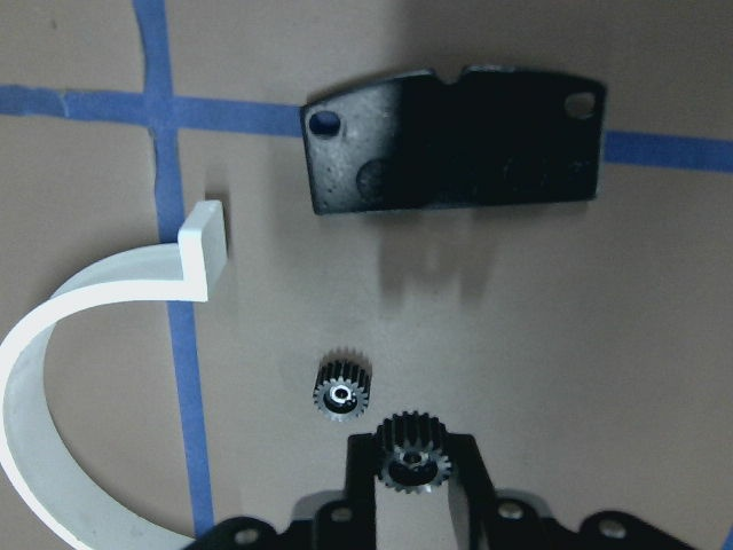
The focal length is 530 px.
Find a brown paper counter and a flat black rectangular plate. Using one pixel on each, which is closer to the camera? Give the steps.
Brown paper counter: pixel (594, 344), depth ≈ 19.6 cm
Flat black rectangular plate: pixel (452, 142), depth ≈ 15.6 cm
Compare the depths: 15.6 < 19.6
Closer: flat black rectangular plate
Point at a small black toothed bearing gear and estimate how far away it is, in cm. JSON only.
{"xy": [411, 463], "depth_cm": 15.1}
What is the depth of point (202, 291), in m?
0.166
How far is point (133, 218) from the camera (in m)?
0.184
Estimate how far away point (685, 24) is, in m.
0.149
